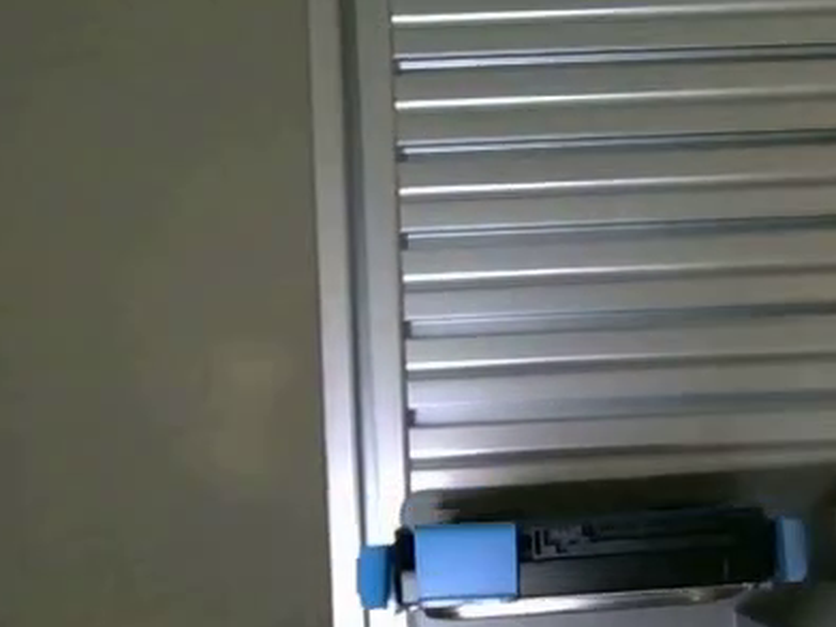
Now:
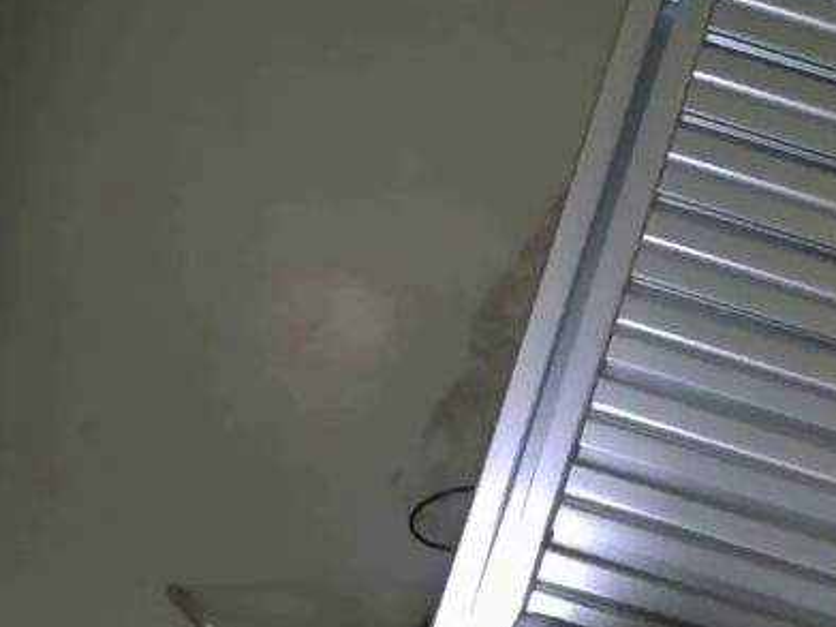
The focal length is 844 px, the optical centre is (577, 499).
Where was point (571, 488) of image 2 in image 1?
[413, 364]
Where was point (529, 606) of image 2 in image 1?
[412, 486]
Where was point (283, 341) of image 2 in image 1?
[179, 407]
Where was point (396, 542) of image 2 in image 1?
hidden
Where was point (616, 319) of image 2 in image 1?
[400, 193]
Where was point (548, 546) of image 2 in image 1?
[411, 426]
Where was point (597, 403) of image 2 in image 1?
[408, 275]
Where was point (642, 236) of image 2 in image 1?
[396, 106]
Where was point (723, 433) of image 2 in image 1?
[537, 261]
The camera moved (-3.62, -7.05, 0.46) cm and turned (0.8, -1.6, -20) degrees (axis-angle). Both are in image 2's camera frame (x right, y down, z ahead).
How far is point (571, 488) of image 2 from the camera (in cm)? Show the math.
Match in image 1: (413, 364)
Lens distortion: small
With the camera's turn undone = (413, 364) rotated by (-0.8, 1.6, 20) degrees = (491, 333)
Shift in y = 333 - 488 = -155 px
Pixels from centre = 333 - 499 = -166 px
Depth = (focal length * move down - pixels from centre * move ahead) / shift = (844 * (-7.05) - (-166) * 0.46) / (-155) = (-5950.2 - (-76.36)) / (-155) = -5873.84 / (-155) = 37.9 cm
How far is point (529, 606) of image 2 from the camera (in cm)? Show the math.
Match in image 1: (412, 486)
Lens distortion: small
With the camera's turn undone = (412, 486) rotated by (-0.8, 1.6, 20) degrees = (448, 446)
Shift in y = 446 - 606 = -160 px
Pixels from centre = 446 - 499 = -53 px
Depth = (focal length * move down - pixels from centre * move ahead) / shift = (844 * (-7.05) - (-53) * 0.46) / (-160) = (-5950.2 - (-24.38)) / (-160) = -5925.82 / (-160) = 37.0 cm
